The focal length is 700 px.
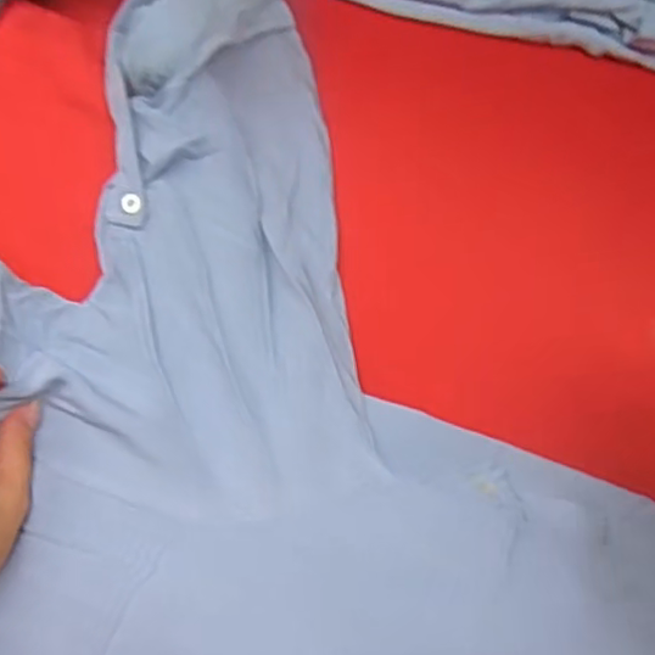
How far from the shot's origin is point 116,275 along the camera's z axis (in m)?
0.415

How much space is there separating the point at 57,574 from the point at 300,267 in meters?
0.215

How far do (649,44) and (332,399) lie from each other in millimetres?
316

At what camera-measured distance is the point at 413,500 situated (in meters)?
0.379

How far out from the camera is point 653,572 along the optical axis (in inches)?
15.44

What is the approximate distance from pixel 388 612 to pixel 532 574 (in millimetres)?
88

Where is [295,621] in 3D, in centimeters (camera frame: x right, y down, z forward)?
(-1.8, 15.8, 34.7)

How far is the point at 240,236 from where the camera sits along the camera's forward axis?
42.7 cm

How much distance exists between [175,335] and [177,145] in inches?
4.23

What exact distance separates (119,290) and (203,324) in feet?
0.168

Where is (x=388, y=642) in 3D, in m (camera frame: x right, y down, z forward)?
(0.033, 0.170, 0.348)

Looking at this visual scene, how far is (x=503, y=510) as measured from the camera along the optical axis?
0.388 m

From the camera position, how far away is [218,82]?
448mm

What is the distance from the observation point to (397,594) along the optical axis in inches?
14.14

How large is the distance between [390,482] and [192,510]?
4.28 inches

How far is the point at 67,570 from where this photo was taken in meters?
0.341

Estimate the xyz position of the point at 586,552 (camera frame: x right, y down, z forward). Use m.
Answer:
(0.151, 0.133, 0.389)

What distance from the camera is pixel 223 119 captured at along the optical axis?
1.462 ft
